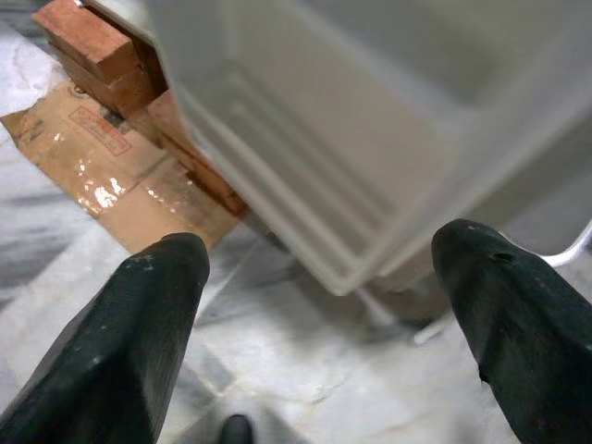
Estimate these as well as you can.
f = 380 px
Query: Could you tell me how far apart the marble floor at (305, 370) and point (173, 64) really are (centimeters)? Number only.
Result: 57.4
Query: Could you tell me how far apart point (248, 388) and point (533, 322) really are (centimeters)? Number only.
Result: 71.8
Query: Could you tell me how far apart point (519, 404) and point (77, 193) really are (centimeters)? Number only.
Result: 93.4
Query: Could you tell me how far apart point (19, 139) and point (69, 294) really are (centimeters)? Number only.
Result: 40.8
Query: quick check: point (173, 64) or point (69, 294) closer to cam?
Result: point (173, 64)
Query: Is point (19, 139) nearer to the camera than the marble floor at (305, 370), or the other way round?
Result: marble floor at (305, 370)
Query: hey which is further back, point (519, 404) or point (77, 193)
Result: point (77, 193)
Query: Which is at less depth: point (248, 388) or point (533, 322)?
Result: point (533, 322)
